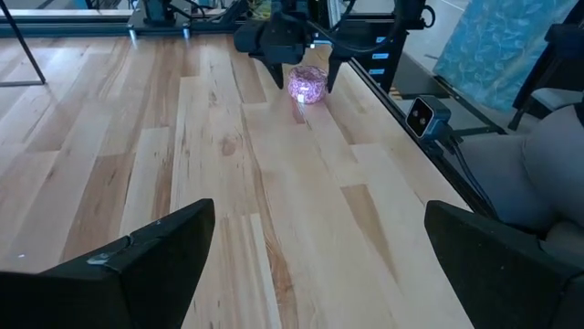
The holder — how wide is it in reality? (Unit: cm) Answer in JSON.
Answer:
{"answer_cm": 5.6}
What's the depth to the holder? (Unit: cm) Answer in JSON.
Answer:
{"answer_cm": 44.2}
